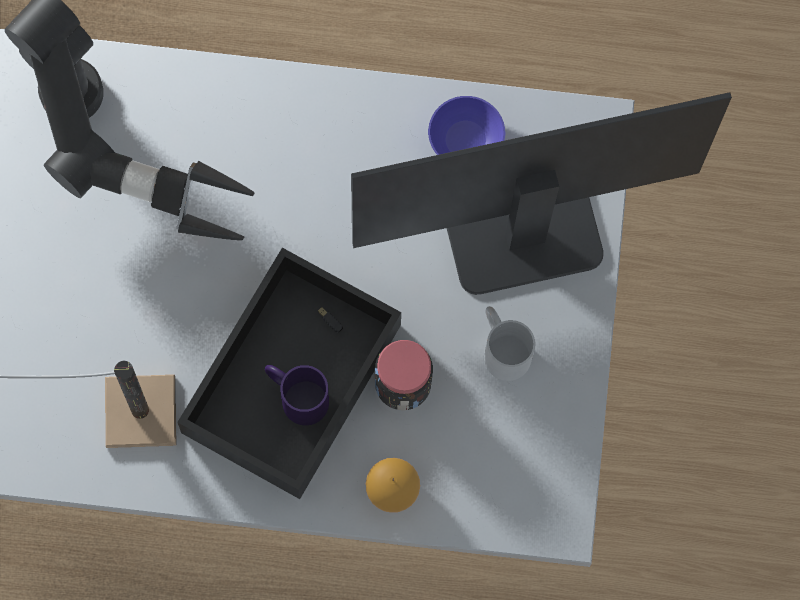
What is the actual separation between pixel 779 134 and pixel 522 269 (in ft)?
3.88

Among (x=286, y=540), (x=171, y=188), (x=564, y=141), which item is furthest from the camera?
(x=286, y=540)

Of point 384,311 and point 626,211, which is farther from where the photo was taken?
point 626,211

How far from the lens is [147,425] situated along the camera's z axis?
136.38 inches

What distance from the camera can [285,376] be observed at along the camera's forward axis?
3.40 metres

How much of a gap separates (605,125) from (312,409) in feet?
1.97

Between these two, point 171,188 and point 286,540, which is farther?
point 286,540

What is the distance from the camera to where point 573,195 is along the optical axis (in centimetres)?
344.4

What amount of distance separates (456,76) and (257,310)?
47.97 inches

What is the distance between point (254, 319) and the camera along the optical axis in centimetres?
350.3

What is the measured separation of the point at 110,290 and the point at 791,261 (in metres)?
1.51

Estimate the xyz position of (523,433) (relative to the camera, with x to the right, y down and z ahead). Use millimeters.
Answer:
(181, 196, 3485)

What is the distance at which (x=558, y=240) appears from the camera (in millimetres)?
3553

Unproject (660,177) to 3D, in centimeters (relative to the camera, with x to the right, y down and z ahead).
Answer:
(37.9, -17.8, 345.8)

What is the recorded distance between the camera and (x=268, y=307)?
352.6cm

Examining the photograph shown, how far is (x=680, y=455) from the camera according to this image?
4.39 metres

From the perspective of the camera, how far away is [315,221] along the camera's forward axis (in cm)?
356.6

